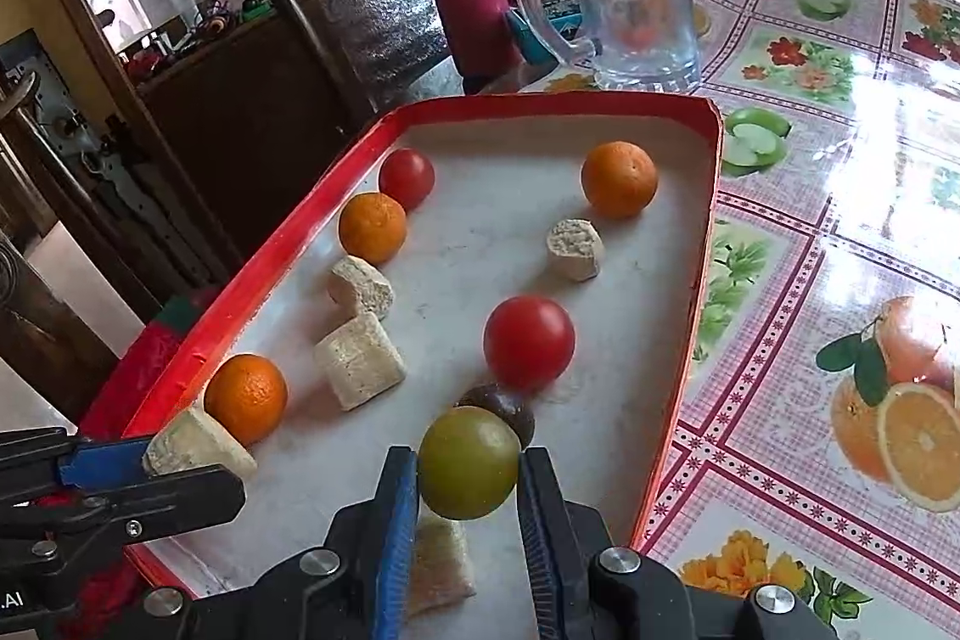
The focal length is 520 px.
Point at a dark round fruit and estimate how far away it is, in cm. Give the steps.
Location: (518, 404)
Opposite edges: (470, 389), (534, 430)
Span in the image = √((534 − 470)² + (430 − 389)²) = 76 px
Real span ≈ 2.4 cm
Depth = focal length × real span ÷ span in the image = 520 × 2.4 ÷ 76 = 16.4 cm
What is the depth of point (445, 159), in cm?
31.1
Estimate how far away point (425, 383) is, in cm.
20.2
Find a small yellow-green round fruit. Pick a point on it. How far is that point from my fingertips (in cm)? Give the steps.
Where the fingertips would meet: at (468, 471), depth ≈ 12.9 cm
Small yellow-green round fruit: at (471, 450), depth ≈ 11.9 cm
Ahead = object depth − fingertip depth = 11.9 − 12.9 = -1.0 cm
Right of the fingertips ≈ 0.1 cm
Down from the fingertips ≈ -0.8 cm
Straight-line distance = √(ahead² + right² + down²) = √((-1.0)² + 0.1² + (-0.8)²) = 1.3 cm
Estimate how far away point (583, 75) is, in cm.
36.0
